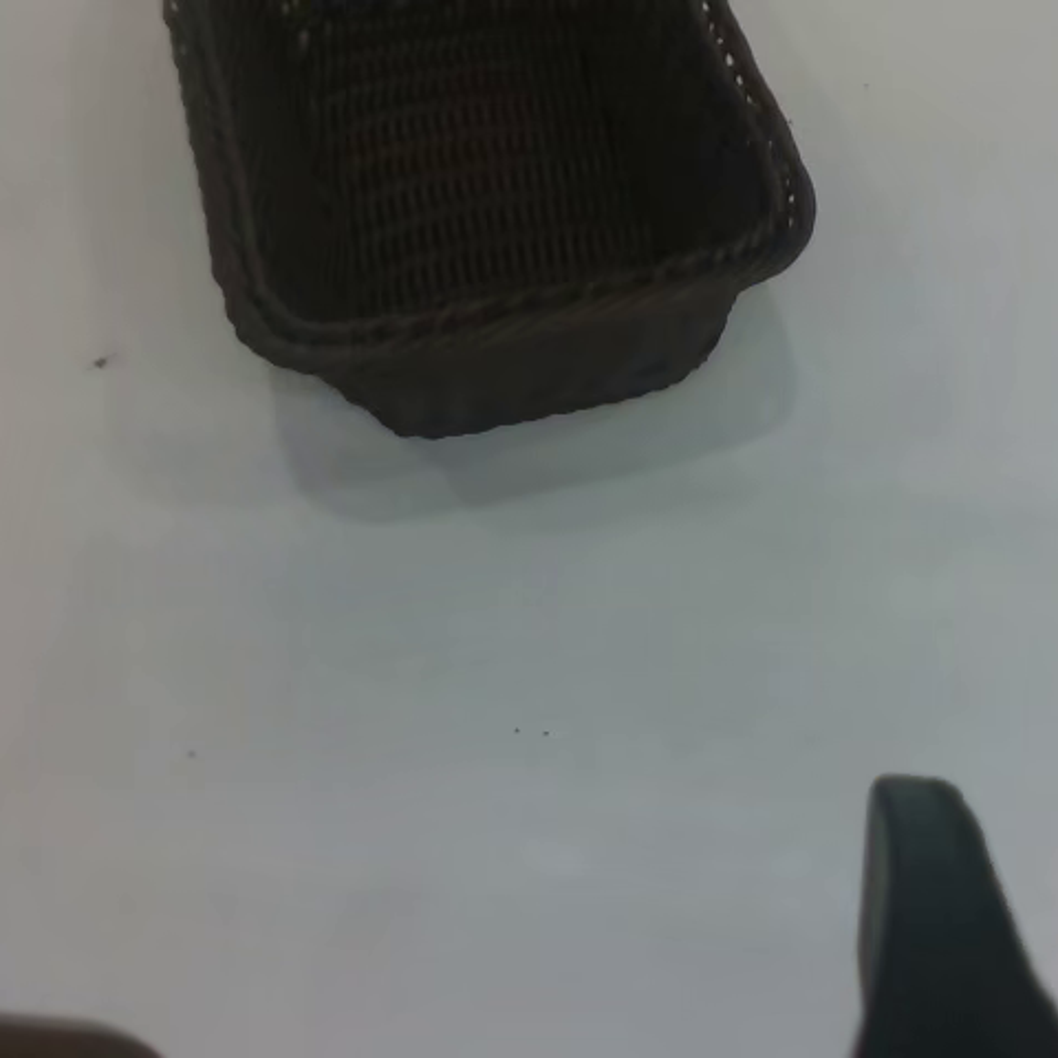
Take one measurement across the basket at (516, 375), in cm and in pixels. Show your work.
True size ~ 19.9 cm
Edge pixels: (206, 219), (814, 219)
Size in the image = 814 - 206 = 608 px
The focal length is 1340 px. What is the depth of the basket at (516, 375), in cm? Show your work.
Distance = focal length * true size / size in the image = 1340 * 19.9 / 608 = 43.9 cm
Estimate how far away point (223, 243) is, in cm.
43.3
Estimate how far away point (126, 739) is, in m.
0.451
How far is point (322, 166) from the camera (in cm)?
58.0
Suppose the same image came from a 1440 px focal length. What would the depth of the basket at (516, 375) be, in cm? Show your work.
Distance = focal length * true size / size in the image = 1440 * 19.9 / 608 = 47.1 cm
